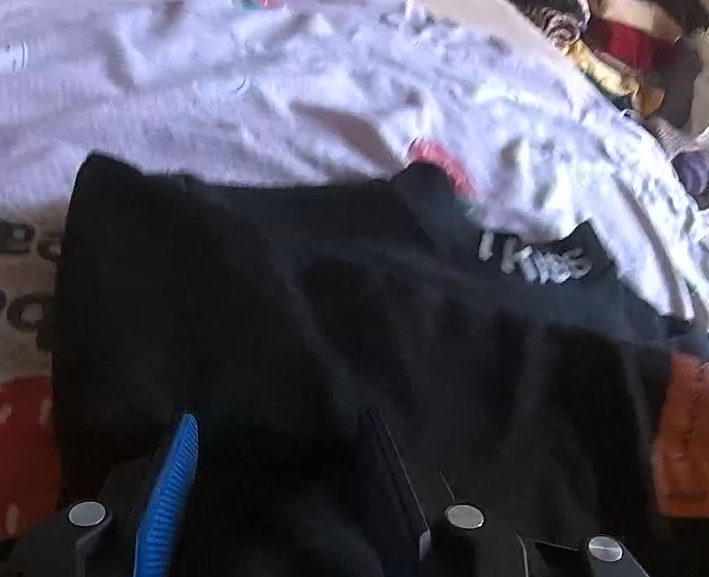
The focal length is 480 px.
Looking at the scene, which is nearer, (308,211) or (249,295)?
(249,295)

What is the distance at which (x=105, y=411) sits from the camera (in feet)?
0.36

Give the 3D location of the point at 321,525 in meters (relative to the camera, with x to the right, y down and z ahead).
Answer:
(-0.007, 0.061, 0.113)

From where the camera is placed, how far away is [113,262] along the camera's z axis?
0.13 metres

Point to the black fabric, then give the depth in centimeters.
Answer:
(275, 343), 13.5 centimeters

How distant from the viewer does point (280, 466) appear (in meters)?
0.12

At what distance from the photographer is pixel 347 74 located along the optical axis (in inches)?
13.19

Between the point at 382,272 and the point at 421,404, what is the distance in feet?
0.17

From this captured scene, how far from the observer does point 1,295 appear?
13.3 cm

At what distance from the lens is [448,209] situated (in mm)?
233

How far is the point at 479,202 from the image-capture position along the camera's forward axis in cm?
29.3

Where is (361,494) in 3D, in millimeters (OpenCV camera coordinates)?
(3, 54, 120)

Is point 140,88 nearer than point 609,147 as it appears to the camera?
Yes

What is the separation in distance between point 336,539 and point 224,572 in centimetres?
3.0

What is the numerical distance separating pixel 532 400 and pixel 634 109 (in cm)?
180.2

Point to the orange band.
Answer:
(697, 437)

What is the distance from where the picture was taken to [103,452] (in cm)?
10.5

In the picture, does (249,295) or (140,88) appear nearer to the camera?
(249,295)

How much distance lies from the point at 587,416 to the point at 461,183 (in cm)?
17.5
